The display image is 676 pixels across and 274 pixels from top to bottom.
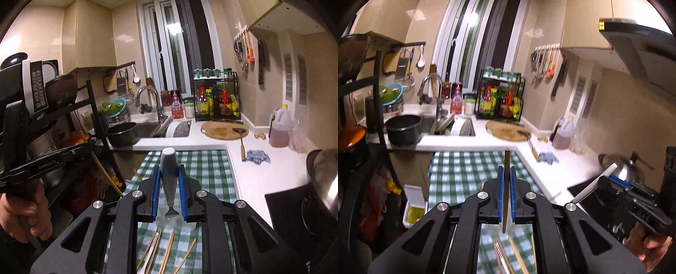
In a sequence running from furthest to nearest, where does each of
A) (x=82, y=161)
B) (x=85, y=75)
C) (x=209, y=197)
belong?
(x=85, y=75), (x=82, y=161), (x=209, y=197)

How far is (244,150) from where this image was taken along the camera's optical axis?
0.603 m

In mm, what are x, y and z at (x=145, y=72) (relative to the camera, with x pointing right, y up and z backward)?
(-246, 673, -1204)

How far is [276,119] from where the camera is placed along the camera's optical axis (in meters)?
0.535

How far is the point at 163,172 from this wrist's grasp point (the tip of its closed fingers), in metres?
0.018

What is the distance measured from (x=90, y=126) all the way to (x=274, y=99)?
5.124 feet

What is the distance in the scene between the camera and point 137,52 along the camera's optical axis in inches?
43.29

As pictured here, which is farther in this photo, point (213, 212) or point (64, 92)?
point (64, 92)

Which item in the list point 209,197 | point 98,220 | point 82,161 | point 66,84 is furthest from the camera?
point 82,161

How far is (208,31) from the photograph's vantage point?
0.922 meters

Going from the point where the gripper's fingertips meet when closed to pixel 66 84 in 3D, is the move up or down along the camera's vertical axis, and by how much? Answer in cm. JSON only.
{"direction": "up", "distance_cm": 33.3}

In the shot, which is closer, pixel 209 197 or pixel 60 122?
pixel 209 197

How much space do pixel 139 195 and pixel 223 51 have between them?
1.312m

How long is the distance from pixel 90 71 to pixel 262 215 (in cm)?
163.5

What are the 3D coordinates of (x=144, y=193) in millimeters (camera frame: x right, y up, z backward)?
(-17, -38, -81)

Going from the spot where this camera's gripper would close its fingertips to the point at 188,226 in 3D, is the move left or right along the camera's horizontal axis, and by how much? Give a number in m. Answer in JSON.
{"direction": "right", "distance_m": 0.058}

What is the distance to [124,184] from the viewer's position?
1.041 m

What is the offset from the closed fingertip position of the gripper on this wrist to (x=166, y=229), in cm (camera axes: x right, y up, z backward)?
(-0.9, -27.2, -23.0)

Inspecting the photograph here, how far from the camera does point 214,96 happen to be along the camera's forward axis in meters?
1.058

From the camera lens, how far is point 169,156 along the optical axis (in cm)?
10.5

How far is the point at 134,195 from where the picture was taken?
77mm

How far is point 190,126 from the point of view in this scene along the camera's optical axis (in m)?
1.030

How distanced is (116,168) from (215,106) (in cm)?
101.3

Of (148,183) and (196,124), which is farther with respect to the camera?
(196,124)

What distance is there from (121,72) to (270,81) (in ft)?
4.479

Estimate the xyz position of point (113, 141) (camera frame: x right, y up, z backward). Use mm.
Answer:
(-365, -21, -803)
